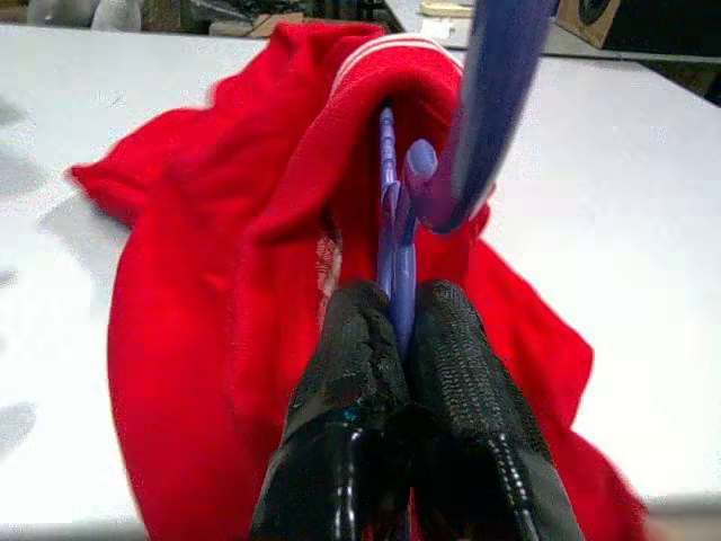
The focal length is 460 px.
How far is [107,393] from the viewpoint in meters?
0.212

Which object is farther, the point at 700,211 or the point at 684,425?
the point at 700,211

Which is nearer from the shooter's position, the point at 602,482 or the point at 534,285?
the point at 602,482

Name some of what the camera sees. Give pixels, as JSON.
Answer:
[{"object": "purple hanger", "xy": [397, 241]}]

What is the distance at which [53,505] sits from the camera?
173 mm

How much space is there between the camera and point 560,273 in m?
0.302

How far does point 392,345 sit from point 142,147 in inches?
12.89

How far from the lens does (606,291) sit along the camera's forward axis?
0.951 ft

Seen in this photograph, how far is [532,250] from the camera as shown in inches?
12.52

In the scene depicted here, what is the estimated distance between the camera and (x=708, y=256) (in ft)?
1.079

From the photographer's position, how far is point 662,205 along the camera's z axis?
1.254 feet

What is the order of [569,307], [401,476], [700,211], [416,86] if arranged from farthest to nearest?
1. [700,211]
2. [569,307]
3. [416,86]
4. [401,476]

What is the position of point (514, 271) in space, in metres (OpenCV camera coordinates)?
(0.094, 0.003, 0.274)

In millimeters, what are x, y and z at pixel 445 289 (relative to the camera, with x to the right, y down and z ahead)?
(16, 4, 82)

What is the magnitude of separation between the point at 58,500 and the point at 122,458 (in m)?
0.029

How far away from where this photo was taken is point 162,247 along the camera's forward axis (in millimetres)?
228

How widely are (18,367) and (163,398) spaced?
0.091 metres

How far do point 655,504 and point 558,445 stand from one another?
45mm
